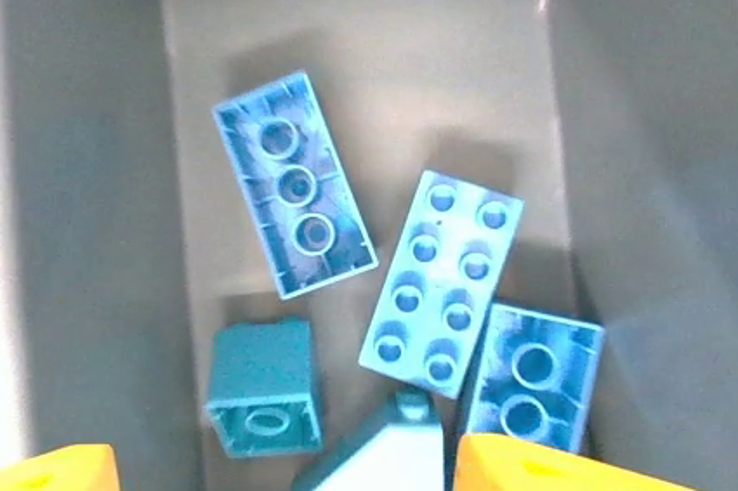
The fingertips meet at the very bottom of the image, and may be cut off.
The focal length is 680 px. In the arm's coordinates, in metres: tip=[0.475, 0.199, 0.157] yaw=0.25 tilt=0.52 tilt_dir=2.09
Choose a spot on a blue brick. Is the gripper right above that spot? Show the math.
Blue brick: at (316, 243)
Going straight down, the gripper lands at: (345, 341)
Error right in the picture ≈ -0.007 m
Error up in the picture ≈ 0.033 m
Picture right, in the arm's axes = (cos(yaw), sin(yaw)) = (cos(0.25), sin(0.25)) = (0.969, 0.247)
Picture up, in the arm's axes = (-sin(yaw), cos(yaw)) = (-0.247, 0.969)
Move = error right × picture right + error up × picture up = -0.007 × (0.969, 0.247) + 0.033 × (-0.247, 0.969) = (-0.015, 0.030) m
New position = tip + move = (0.475, 0.199) + (-0.015, 0.030) = (0.460, 0.229) m
Distance to move = √((-0.015)² + 0.030²) = 0.034 m
Lined up (within 0.02 m)? 0.034 ≥ 0.02, so no
